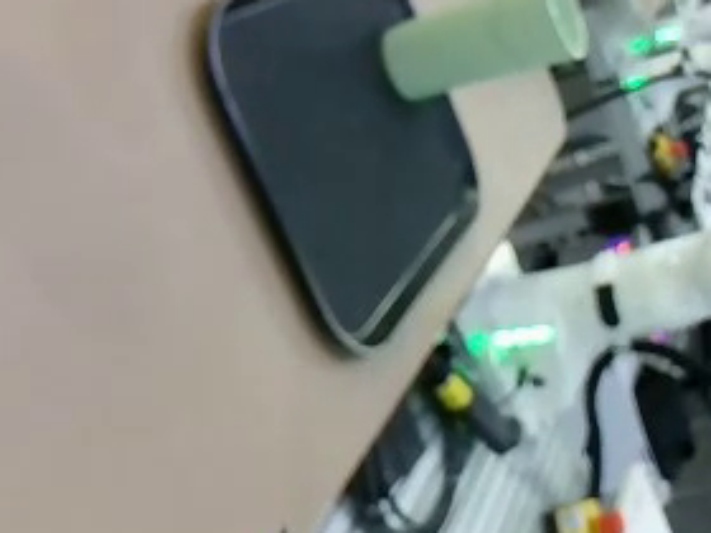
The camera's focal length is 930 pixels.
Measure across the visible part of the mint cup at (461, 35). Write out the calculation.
Actual span ≈ 17.6 cm
Endpoints: (384, 55), (579, 5)
Span in the image = √((579 - 384)² + (55 - 5)²) = 201 px
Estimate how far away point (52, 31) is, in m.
0.44
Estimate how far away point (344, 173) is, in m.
0.68
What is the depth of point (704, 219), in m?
2.58
